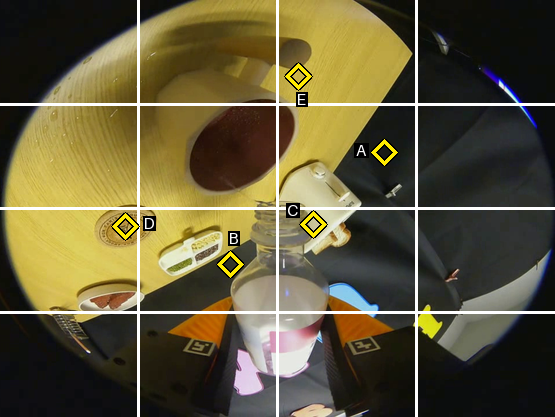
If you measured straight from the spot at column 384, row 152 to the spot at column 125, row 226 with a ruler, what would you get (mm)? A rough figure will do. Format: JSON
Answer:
{"answer_mm": 1107}
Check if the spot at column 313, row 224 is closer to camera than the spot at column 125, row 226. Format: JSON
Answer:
{"answer": false}
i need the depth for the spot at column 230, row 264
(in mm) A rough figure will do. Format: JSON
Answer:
{"answer_mm": 622}
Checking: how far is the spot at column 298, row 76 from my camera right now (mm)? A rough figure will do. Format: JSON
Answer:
{"answer_mm": 190}
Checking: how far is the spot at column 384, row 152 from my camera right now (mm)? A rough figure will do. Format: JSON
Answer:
{"answer_mm": 877}
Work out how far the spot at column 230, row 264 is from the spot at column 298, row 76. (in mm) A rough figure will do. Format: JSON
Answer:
{"answer_mm": 635}
